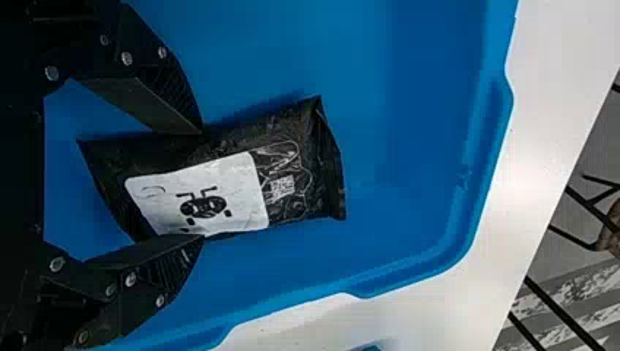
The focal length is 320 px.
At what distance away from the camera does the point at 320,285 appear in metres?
0.19

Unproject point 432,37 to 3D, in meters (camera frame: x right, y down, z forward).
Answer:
(0.062, -0.070, 0.161)

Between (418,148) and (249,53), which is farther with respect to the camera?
(418,148)

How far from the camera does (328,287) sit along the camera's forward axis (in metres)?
0.20

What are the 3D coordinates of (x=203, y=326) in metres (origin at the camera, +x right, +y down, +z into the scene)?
(-0.062, 0.089, 0.183)

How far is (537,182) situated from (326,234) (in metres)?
0.24

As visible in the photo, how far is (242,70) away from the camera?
178mm

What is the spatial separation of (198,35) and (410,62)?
117 millimetres

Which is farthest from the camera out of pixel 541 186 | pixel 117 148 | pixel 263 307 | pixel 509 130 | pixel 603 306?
pixel 603 306

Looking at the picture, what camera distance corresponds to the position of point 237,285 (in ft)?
0.65

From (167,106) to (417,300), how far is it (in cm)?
34.8

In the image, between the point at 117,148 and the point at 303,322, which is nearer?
the point at 117,148

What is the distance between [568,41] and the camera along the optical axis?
233 millimetres

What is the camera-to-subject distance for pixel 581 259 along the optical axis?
87.95 inches

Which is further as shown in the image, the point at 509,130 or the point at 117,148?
the point at 509,130

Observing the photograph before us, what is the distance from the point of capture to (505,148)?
27.5 centimetres

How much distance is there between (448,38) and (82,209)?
0.733 feet

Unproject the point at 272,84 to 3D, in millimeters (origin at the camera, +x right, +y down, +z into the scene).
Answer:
(-22, -53, 187)

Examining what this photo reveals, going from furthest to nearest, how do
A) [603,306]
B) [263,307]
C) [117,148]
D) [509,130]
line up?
1. [603,306]
2. [509,130]
3. [263,307]
4. [117,148]

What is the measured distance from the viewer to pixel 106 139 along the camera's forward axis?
0.17 metres

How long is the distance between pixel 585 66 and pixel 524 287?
250.7 centimetres

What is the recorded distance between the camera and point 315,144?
0.635 ft

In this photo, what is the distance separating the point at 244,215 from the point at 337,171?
6.3 cm
